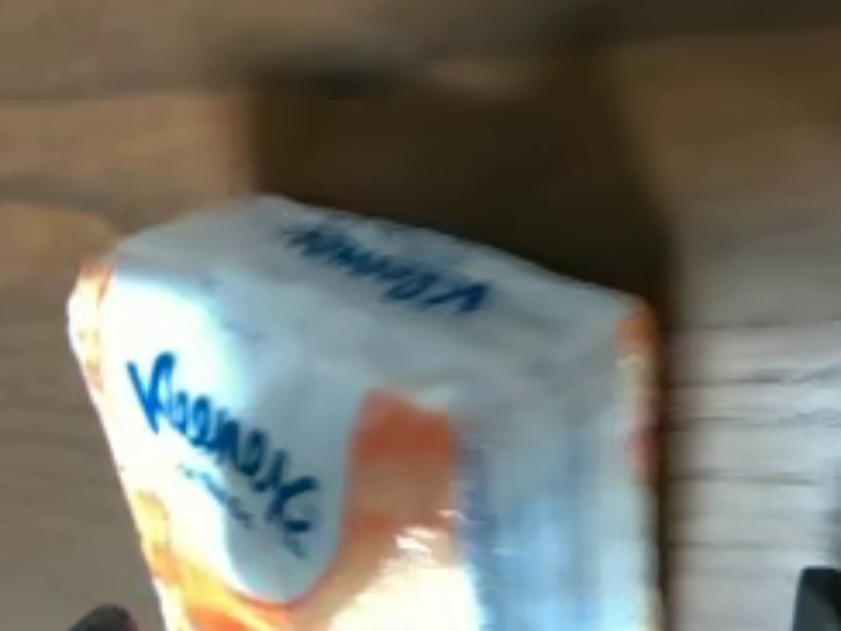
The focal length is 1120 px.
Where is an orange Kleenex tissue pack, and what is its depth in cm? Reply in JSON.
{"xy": [373, 394], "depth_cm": 8.8}
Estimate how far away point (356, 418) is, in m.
0.089
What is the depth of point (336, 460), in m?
0.091
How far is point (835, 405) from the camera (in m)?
0.093
